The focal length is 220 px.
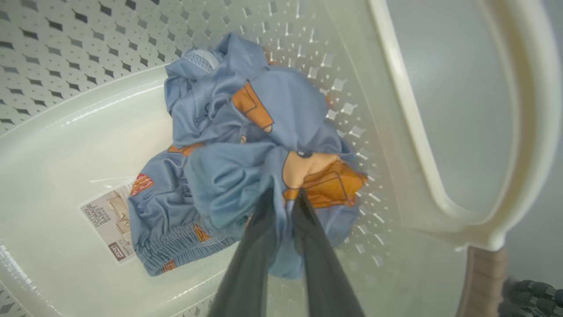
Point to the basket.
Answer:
(66,49)

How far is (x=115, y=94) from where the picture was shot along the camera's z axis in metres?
0.159

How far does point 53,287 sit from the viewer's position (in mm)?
140

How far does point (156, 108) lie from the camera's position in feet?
0.572

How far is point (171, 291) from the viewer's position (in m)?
0.180

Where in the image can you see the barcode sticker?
[106,220]

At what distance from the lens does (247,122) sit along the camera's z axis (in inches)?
4.48

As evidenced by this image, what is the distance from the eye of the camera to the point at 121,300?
0.164 meters

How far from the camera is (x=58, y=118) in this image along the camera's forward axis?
0.143 metres

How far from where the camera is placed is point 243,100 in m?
0.110
